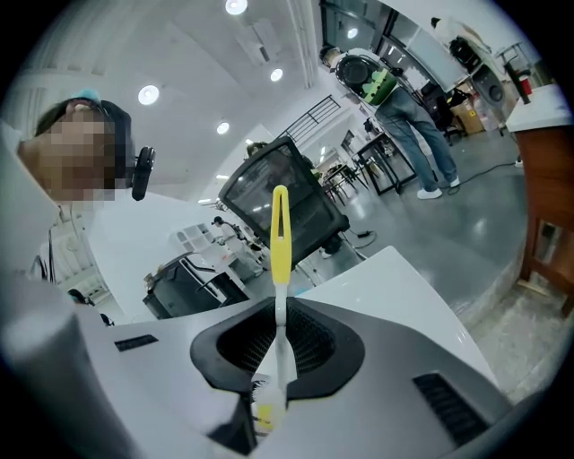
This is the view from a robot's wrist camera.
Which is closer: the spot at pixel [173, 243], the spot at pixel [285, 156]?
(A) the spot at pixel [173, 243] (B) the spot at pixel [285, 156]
B
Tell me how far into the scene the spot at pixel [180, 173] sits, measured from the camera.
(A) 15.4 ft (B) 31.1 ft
A
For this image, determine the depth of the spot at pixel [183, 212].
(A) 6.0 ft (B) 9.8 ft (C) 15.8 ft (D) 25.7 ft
B
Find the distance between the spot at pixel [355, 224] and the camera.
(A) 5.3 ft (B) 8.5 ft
A
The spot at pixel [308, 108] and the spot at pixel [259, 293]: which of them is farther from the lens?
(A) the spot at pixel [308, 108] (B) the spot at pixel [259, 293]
A
